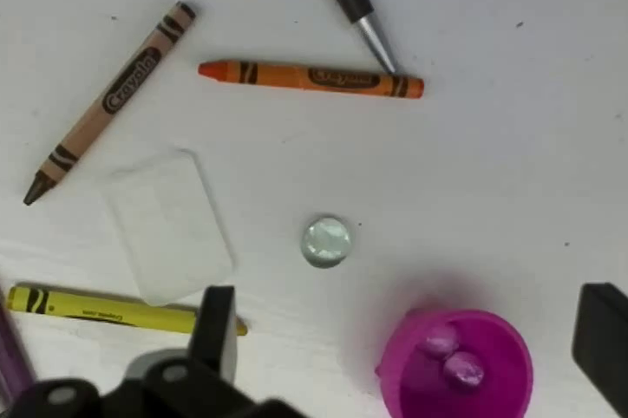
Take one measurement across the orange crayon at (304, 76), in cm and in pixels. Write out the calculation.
True span ~ 9.1 cm
Opposite edges: (198, 68), (424, 87)
Span in the image = sqrt((424 - 198)**2 + (87 - 68)**2) = 227 px
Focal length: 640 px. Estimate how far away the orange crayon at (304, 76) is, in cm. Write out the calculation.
Distance = focal length * true span / span in the image = 640 * 9.1 / 227 = 25.7 cm
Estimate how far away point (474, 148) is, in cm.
27.3
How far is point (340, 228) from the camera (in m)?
0.26
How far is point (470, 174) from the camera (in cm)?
27.4
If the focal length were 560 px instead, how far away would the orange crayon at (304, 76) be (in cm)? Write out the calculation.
Distance = focal length * true span / span in the image = 560 * 9.1 / 227 = 22.4 cm
